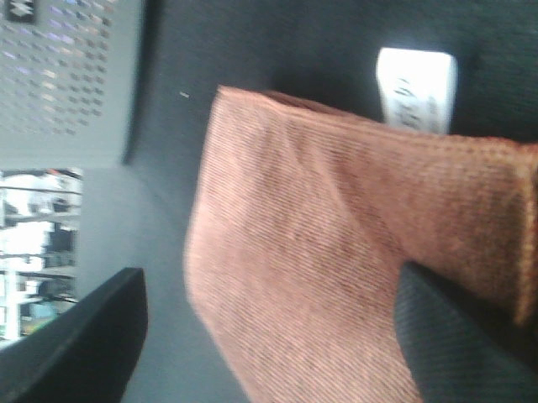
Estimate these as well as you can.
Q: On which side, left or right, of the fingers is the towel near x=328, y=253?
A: Right
